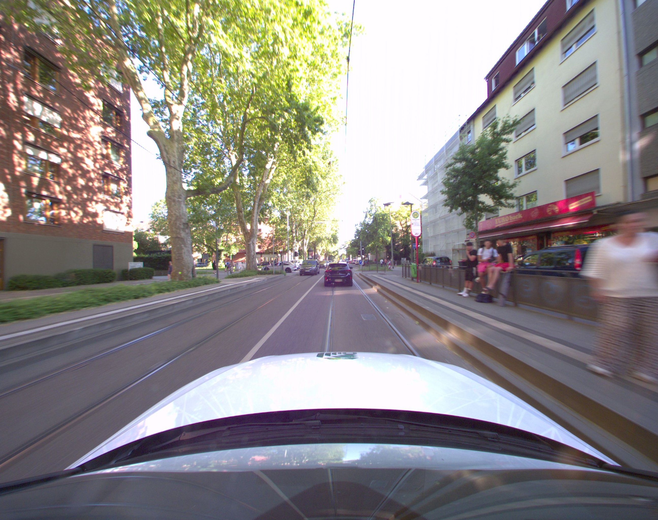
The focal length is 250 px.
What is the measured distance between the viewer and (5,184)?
566 inches

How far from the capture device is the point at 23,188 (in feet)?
50.0

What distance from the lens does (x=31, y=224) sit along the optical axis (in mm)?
15497

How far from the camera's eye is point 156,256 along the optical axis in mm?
30665

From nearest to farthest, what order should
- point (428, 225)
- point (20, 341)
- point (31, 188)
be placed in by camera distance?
point (20, 341), point (31, 188), point (428, 225)

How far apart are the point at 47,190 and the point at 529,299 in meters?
26.6

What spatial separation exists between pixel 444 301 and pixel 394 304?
1699mm

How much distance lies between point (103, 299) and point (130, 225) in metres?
19.7

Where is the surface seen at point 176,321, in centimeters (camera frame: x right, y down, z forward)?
(-422, 165, 659)

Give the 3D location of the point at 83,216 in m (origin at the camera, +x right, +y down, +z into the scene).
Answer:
(-19.06, -3.19, 18.75)

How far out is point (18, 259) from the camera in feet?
48.6

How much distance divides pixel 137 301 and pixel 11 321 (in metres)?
2.87

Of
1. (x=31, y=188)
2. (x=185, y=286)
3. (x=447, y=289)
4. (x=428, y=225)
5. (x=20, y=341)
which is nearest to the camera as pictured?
(x=20, y=341)

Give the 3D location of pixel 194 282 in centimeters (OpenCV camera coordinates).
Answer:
(-716, 124, 1269)

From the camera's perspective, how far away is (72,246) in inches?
708

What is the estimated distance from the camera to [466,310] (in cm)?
557

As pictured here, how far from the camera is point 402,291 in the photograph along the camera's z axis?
29.3ft

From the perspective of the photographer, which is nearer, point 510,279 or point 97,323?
point 97,323

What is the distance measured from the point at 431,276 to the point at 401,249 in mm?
55933

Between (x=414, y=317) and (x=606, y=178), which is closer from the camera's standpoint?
(x=414, y=317)

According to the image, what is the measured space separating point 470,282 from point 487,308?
2.23 meters

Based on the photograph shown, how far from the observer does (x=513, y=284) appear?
20.7 ft

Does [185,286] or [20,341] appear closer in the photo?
[20,341]
